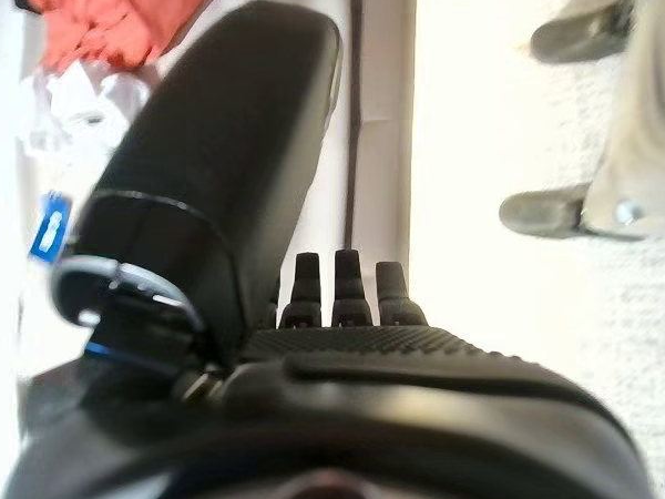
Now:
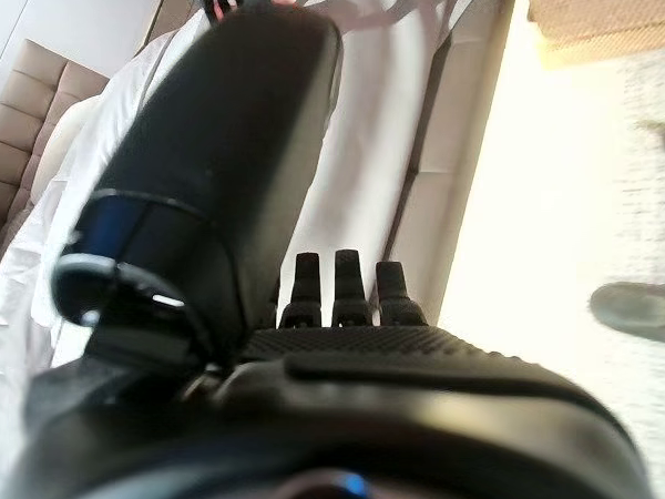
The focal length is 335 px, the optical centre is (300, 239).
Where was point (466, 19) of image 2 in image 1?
out of view
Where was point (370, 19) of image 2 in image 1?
out of view
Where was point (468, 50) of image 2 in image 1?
out of view
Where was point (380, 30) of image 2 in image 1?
out of view
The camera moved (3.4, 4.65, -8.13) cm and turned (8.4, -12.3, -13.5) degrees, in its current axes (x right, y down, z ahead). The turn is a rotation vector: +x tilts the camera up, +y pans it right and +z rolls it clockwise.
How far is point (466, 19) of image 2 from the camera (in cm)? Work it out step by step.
In image 1: out of view, so can't triangulate
Depth ≈ 60.0 cm
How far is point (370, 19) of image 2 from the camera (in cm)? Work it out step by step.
In image 1: out of view, so can't triangulate
Depth ≈ 55.1 cm
